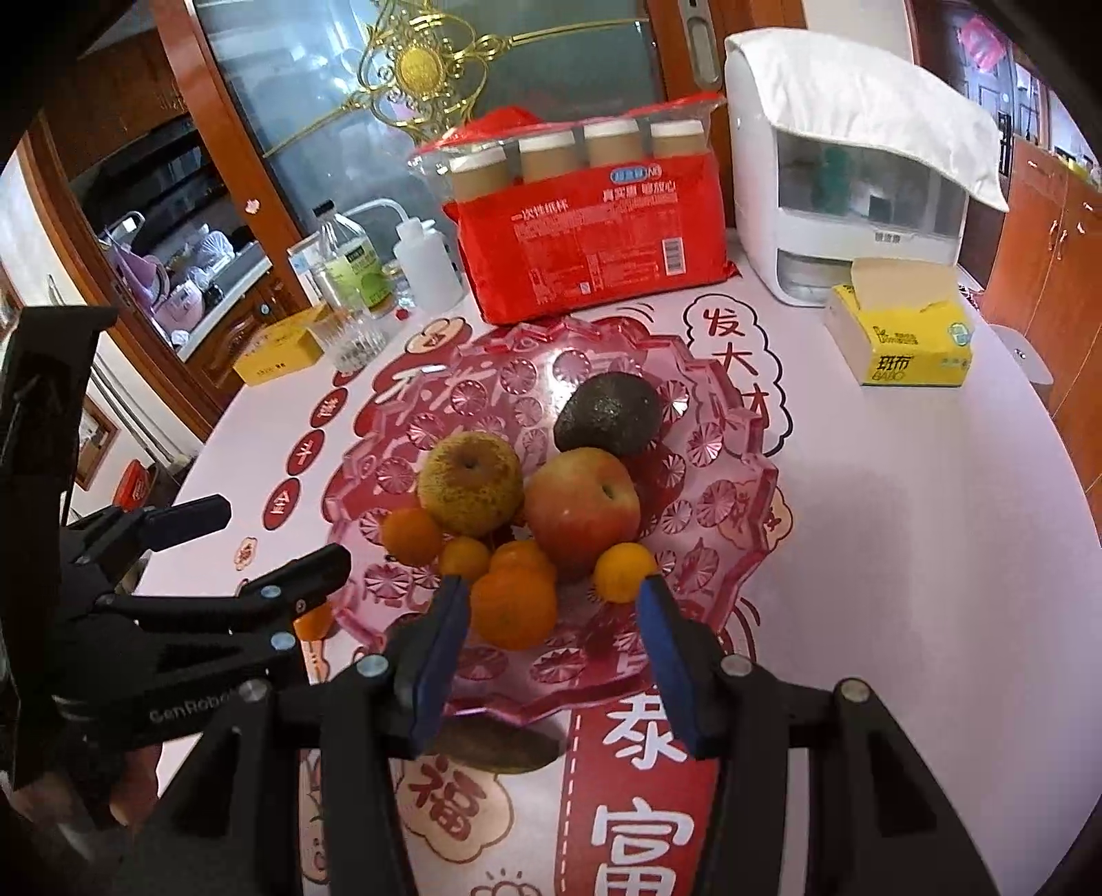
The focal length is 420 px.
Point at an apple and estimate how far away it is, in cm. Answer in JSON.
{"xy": [583, 507], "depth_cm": 22.2}
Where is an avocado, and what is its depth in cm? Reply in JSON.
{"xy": [607, 415], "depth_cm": 25.1}
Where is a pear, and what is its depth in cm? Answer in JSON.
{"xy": [470, 483], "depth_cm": 24.8}
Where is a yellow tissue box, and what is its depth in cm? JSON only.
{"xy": [902, 338], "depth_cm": 24.7}
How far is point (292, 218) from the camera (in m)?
0.500
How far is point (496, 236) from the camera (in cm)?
35.5
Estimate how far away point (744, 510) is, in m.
0.197
